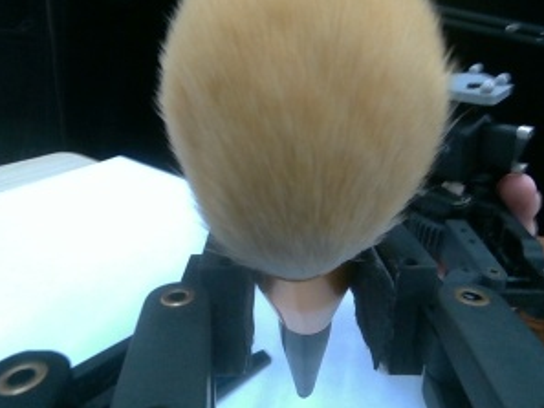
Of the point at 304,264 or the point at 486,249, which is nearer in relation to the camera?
the point at 304,264

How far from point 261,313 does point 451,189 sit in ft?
0.647

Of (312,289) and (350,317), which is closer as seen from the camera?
(312,289)

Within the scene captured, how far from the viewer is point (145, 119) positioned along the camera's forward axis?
1.402m

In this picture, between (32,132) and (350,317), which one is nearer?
(350,317)

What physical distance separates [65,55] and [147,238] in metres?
1.118

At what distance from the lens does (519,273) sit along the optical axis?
6.41 inches

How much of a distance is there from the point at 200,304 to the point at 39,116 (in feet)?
4.766

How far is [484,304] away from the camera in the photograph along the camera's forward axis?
0.224 feet

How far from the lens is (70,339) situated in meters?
0.267

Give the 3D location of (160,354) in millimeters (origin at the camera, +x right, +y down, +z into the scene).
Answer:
(-16, 22, 58)

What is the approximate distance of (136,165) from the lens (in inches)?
23.06

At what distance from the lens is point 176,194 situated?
1.707 feet

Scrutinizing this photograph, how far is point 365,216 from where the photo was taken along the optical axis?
2.54 inches

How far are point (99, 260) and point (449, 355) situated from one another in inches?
13.62

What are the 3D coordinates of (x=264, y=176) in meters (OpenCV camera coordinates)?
(-0.001, -0.004, 0.060)

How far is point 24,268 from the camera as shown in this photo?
323 mm
